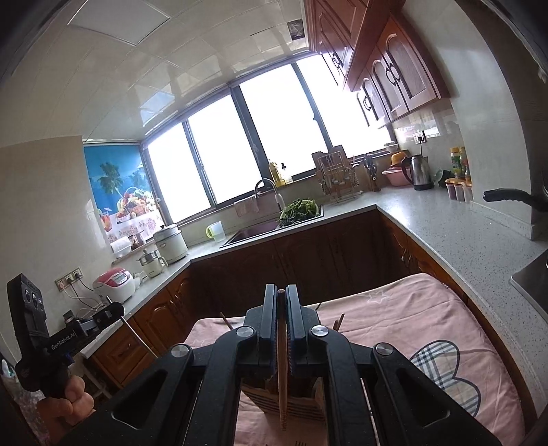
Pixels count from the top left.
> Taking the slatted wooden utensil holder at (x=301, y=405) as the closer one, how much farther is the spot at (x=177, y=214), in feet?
Estimated 6.9ft.
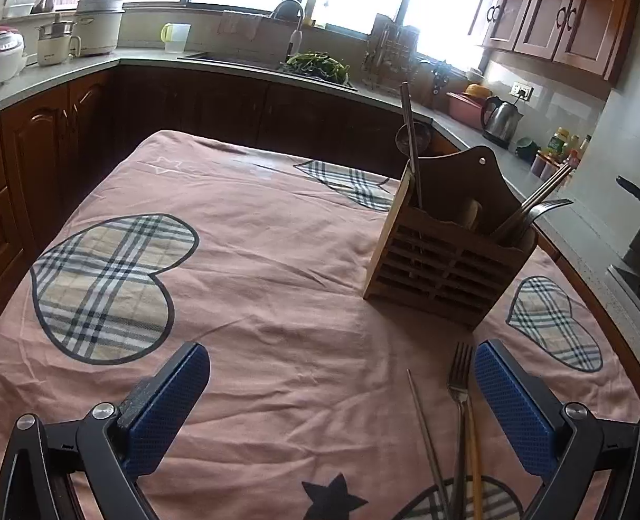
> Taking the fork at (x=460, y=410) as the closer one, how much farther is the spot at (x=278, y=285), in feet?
Estimated 0.2ft.
